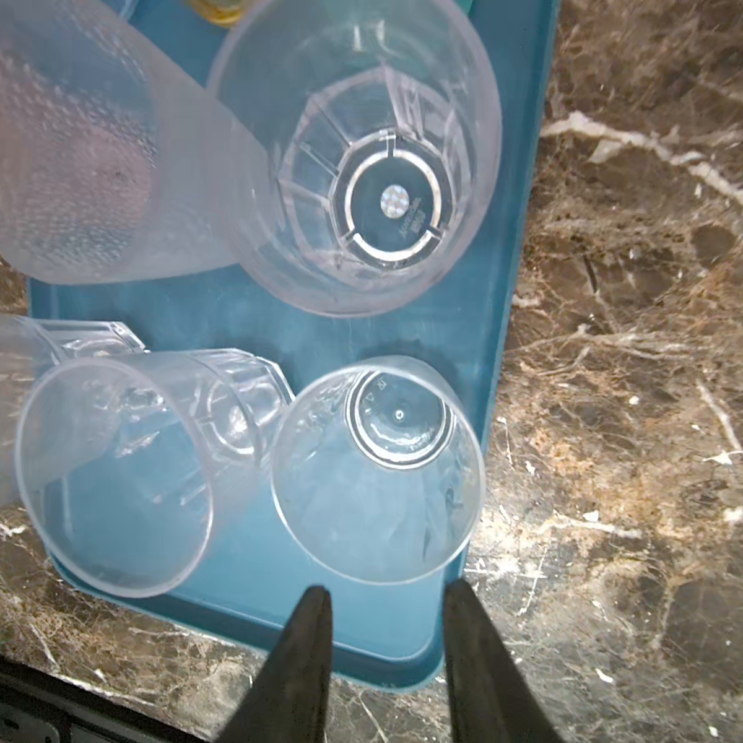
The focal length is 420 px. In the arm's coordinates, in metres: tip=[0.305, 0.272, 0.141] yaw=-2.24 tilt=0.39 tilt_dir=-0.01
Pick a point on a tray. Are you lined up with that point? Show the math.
Tray: at (205, 311)
Going straight down, the gripper lands at: (442, 434)
Gap right in the image ≈ -0.131 m
Gap up in the image ≈ 0.057 m
Image right, in the arm's axes = (cos(yaw), sin(yaw)) = (cos(-2.24), sin(-2.24)) = (-0.620, -0.784)
Image up, in the arm's axes = (-sin(yaw), cos(yaw)) = (0.784, -0.620)
Move = gap right × image right + gap up × image up = -0.131 × (-0.620, -0.784) + 0.057 × (0.784, -0.620) = (0.126, 0.067) m
New position = tip + move = (0.305, 0.272) + (0.126, 0.067) = (0.431, 0.339) m
Distance to move = √(0.126² + 0.067²) = 0.143 m
Lined up (within 0.02 m)? 0.143 ≥ 0.02, so no
